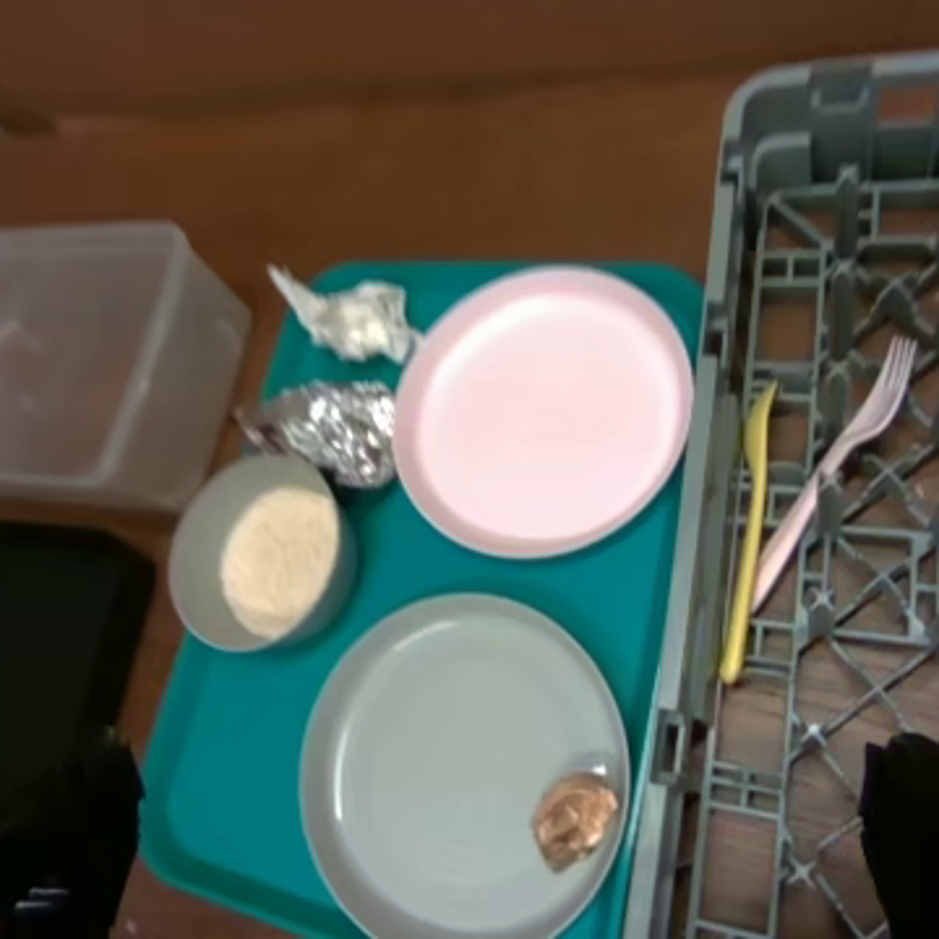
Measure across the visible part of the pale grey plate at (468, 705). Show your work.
Real size ≈ 18.4 cm
Edge pixels: (303, 766), (627, 766)
Size in the image = 627 - 303 = 324 px
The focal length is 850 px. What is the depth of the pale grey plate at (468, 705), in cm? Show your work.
Depth = focal length × real size / size in the image = 850 × 18.4 / 324 = 48.3 cm
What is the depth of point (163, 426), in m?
0.545
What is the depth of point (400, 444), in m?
0.525
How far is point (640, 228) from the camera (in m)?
0.551
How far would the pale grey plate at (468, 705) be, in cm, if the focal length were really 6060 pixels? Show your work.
Depth = focal length × real size / size in the image = 6060 × 18.4 / 324 = 344.1 cm
